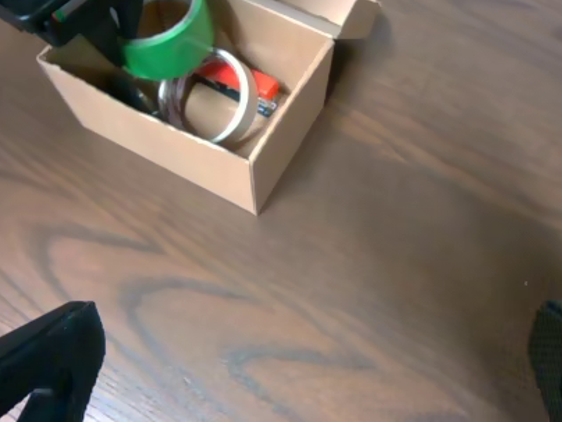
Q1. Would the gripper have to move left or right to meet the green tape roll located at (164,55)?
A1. Left.

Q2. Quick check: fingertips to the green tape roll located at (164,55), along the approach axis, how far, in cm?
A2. Roughly 26.7cm.

